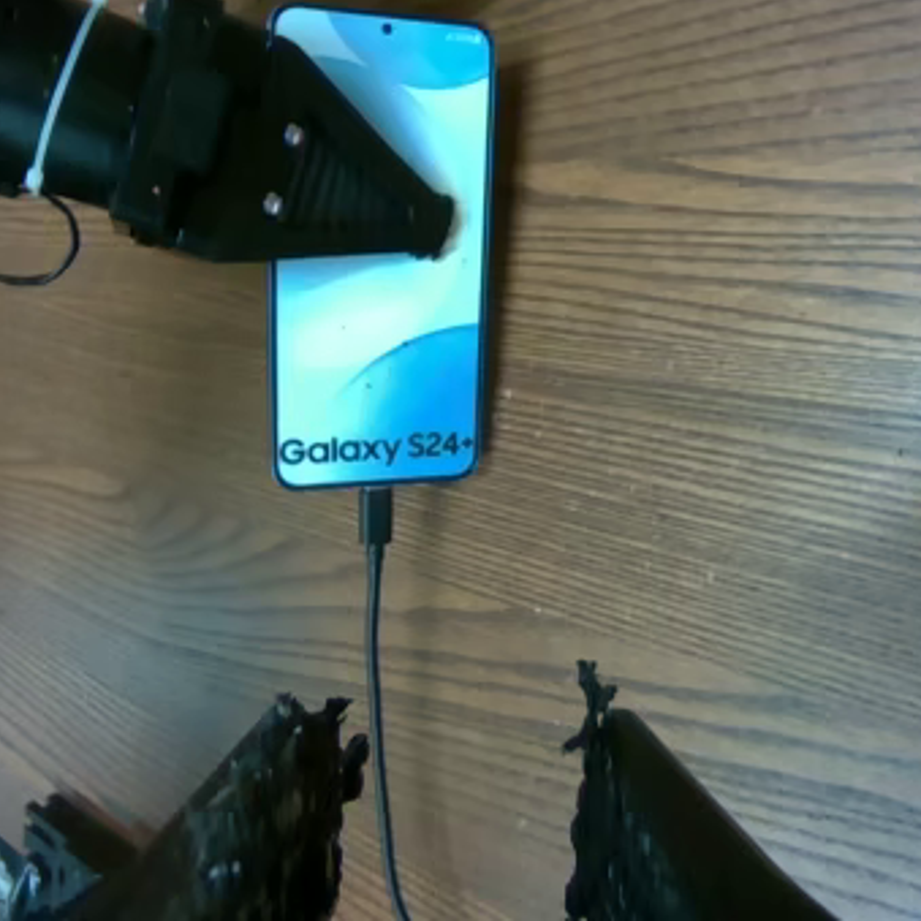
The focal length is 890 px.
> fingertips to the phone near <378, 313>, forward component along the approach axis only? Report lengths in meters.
0.221
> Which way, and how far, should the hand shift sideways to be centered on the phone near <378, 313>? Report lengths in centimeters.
left: 3.3
